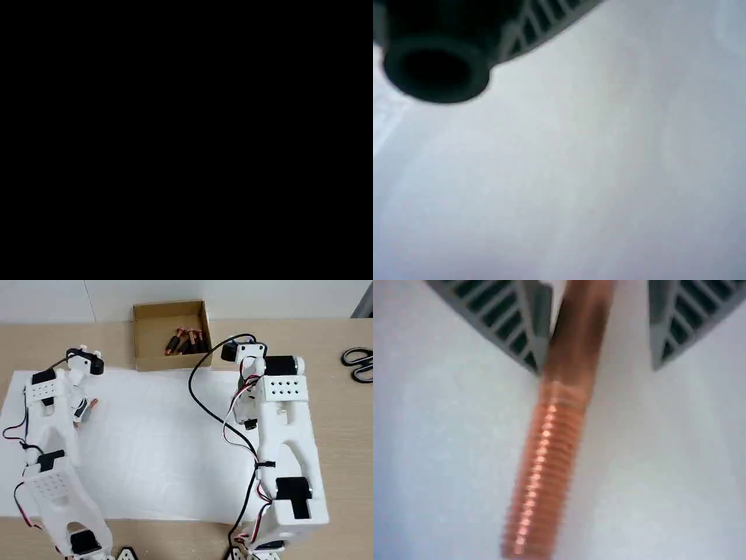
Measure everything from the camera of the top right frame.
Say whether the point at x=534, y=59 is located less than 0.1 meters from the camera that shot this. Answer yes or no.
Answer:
No.
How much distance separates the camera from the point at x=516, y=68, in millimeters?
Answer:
About 196 millimeters.
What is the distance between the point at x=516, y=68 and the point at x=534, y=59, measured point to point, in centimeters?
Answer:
About 1.5 centimeters.
